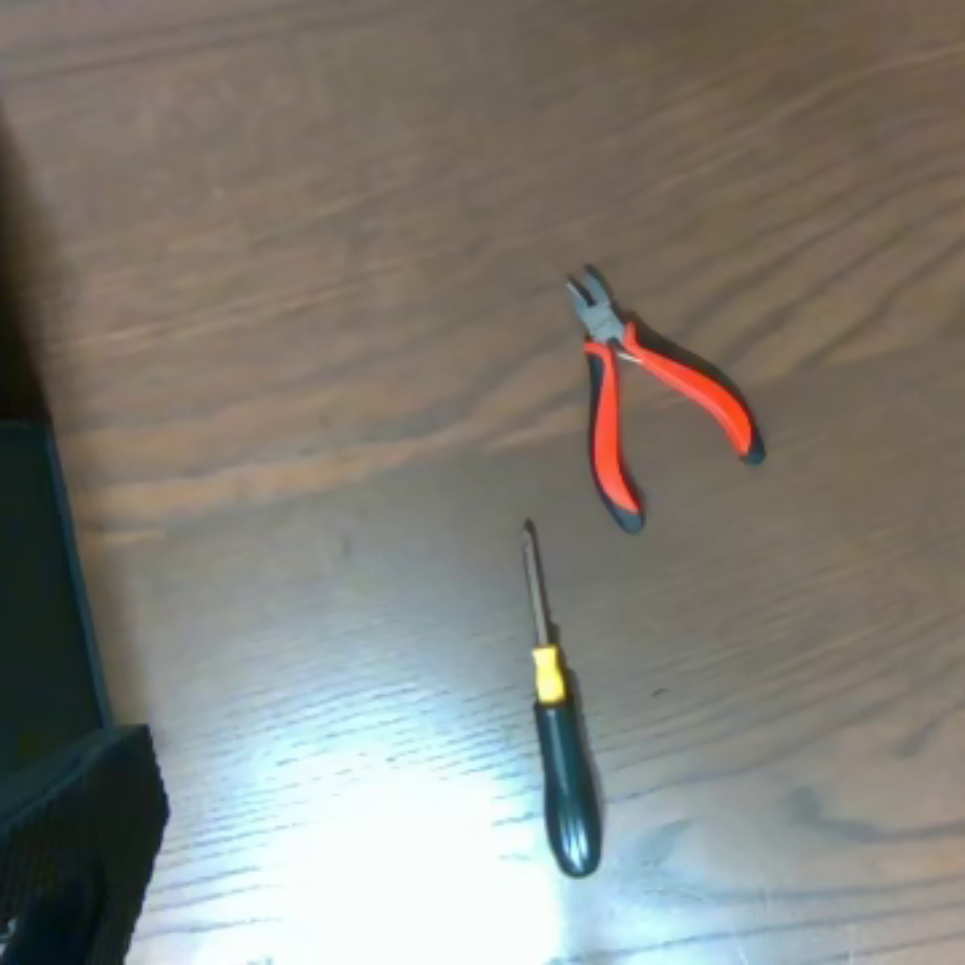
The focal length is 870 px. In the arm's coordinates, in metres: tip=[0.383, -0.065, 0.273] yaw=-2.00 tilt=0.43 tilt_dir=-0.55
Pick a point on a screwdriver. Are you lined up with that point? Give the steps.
Screwdriver: pixel (566, 765)
Spot straight below the gripper: (535, 559)
Gap right in the picture ≈ 0.014 m
Gap up in the picture ≈ -0.087 m
Picture right, in the arm's axes = (cos(yaw), sin(yaw)) = (cos(-2.00), sin(-2.00)) = (-0.416, -0.909)
Picture up, in the arm's axes = (-sin(yaw), cos(yaw)) = (0.909, -0.416)
Move = gap right * picture right + gap up * picture up = 0.014 * (-0.416, -0.909) + (-0.087) * (0.909, -0.416) = (-0.085, 0.023) m
New position = tip + move = (0.383, -0.065) + (-0.085, 0.023) = (0.298, -0.042) m
Distance to move = sqrt((-0.085)^2 + 0.023^2) = 0.088 m
Lined up (within 0.02 m)? 0.088 >= 0.02, so no
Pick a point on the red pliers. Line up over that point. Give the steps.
Red pliers: pixel (620, 339)
Spot straight below the gripper: (535, 559)
Gap right in the picture ≈ 0.035 m
Gap up in the picture ≈ 0.093 m
Picture right, in the arm's axes = (cos(yaw), sin(yaw)) = (cos(-2.00), sin(-2.00)) = (-0.416, -0.909)
Picture up, in the arm's axes = (-sin(yaw), cos(yaw)) = (0.909, -0.416)
Move = gap right * picture right + gap up * picture up = 0.035 * (-0.416, -0.909) + 0.093 * (0.909, -0.416) = (0.070, -0.071) m
New position = tip + move = (0.383, -0.065) + (0.070, -0.071) = (0.453, -0.136) m
Distance to move = sqrt(0.070^2 + (-0.071)^2) = 0.100 m
Lined up already (within 0.02 m)? 0.100 >= 0.02, so no
